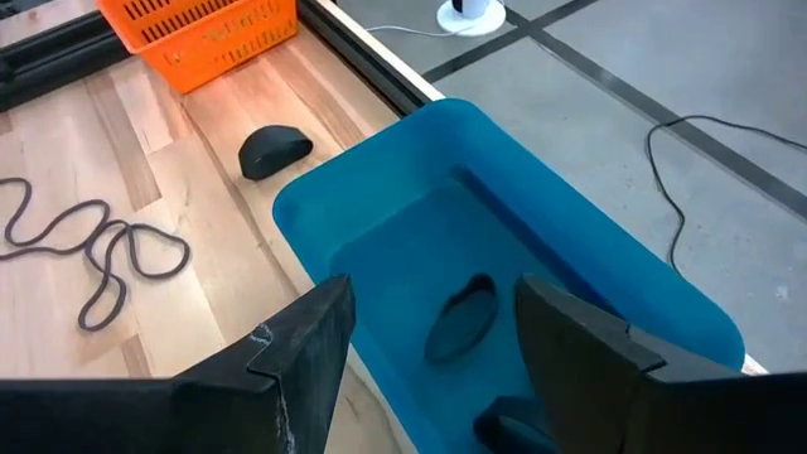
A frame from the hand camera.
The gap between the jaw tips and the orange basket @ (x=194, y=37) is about thirty-four centimetres.
